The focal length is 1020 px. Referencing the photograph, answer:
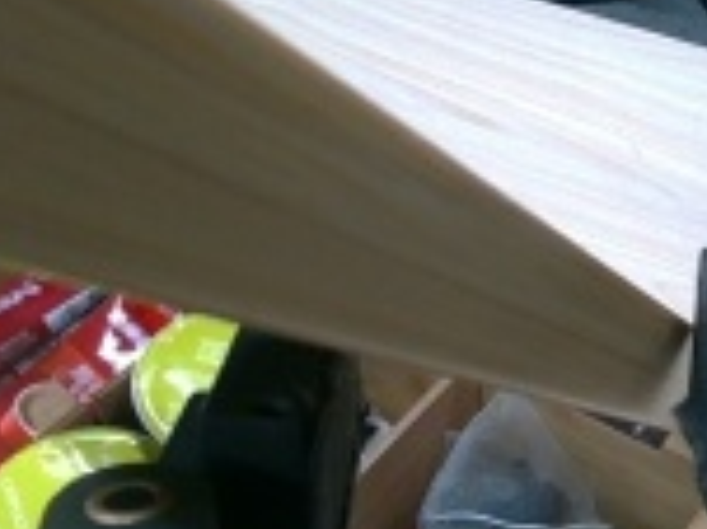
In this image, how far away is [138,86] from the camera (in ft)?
0.159

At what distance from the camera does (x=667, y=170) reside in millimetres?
428

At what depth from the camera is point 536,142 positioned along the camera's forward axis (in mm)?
451

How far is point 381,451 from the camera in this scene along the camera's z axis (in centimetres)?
23.7

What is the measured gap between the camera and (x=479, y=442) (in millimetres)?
234

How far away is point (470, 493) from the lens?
8.95 inches

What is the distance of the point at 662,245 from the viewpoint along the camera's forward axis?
392mm

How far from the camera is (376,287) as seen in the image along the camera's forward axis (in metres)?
0.066

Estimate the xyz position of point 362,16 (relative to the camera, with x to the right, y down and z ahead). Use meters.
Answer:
(0.006, -0.134, 0.552)

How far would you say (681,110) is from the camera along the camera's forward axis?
46.1 centimetres

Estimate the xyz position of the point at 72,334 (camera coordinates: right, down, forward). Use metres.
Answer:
(-0.073, 0.019, 0.275)

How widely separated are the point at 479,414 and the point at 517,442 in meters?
0.015

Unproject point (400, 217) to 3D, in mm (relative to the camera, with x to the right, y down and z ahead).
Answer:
(3, -3, 65)

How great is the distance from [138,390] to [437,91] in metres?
0.277

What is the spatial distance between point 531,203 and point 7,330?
224 mm

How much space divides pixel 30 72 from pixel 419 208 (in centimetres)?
2.8
